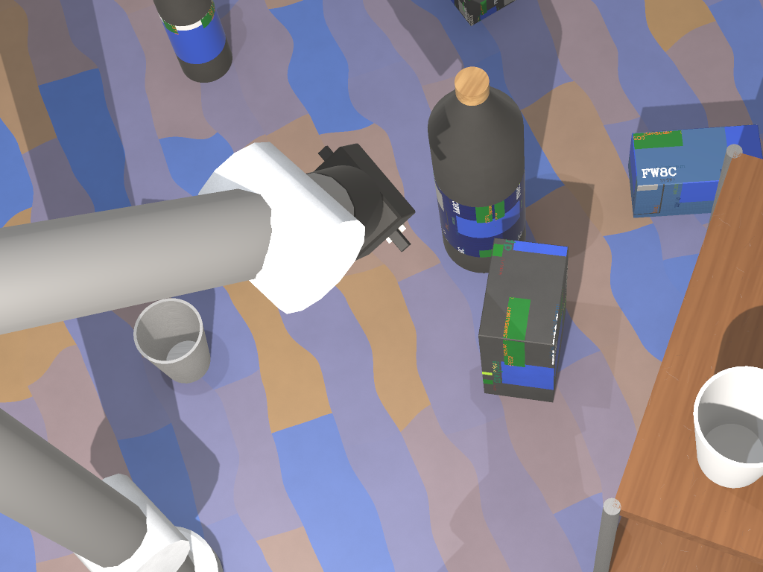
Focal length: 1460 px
**Question:** depth check: the bottle at x=477, y=168 beyond the cup at x=173, y=339?
Options: Yes | No
**Answer:** No

**Question:** how much farther is the box at x=682, y=167 compared to the spot at pixel x=242, y=232
Options: 0.8 m | 0.6 m | 1.2 m | 1.8 m
**Answer:** 0.6 m

**Question:** What's the depth of the spot at pixel x=100, y=286 in this frame?
Options: 0.8 m | 0.2 m | 0.4 m
**Answer:** 0.8 m

